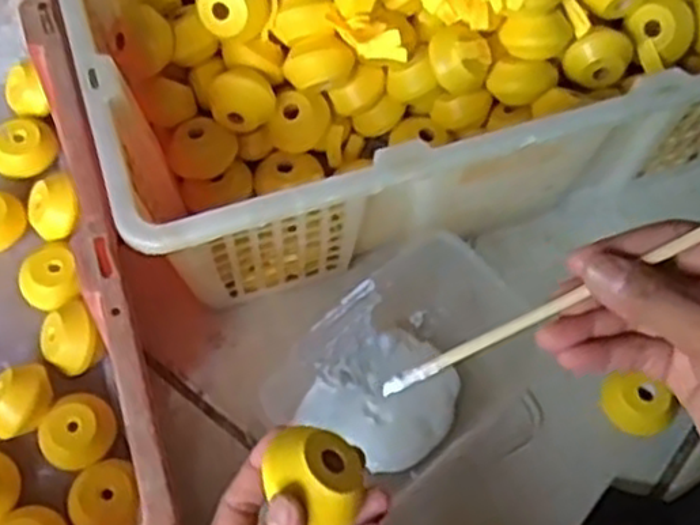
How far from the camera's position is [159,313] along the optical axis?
2.018 feet

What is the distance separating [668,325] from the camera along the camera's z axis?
13.22 inches

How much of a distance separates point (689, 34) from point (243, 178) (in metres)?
0.327

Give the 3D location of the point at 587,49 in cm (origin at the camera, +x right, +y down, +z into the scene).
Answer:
(16.1, -14.4, 61.5)

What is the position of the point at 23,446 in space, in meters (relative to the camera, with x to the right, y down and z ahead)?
(-0.208, 0.117, 0.574)

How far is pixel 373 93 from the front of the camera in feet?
2.147

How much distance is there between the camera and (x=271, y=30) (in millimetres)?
611

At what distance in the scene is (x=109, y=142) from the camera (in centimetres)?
49.8

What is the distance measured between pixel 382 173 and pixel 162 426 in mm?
241

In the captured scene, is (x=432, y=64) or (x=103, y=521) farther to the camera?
(x=432, y=64)

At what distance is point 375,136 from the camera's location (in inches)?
26.99

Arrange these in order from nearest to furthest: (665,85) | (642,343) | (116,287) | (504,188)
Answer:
(642,343), (116,287), (665,85), (504,188)

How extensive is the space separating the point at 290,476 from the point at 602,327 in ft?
0.469

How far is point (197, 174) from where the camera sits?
0.637m

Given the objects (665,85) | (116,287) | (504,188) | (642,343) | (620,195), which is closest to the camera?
(642,343)

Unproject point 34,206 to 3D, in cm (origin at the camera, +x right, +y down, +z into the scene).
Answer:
(-22.1, -4.0, 63.2)

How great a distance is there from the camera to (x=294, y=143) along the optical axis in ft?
2.117

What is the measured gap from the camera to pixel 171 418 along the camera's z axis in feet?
1.979

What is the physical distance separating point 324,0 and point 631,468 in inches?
14.41

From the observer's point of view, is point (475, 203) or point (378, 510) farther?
point (475, 203)

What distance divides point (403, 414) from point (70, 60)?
29.8cm

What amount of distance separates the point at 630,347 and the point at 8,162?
46.9 centimetres

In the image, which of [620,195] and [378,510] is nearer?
[378,510]
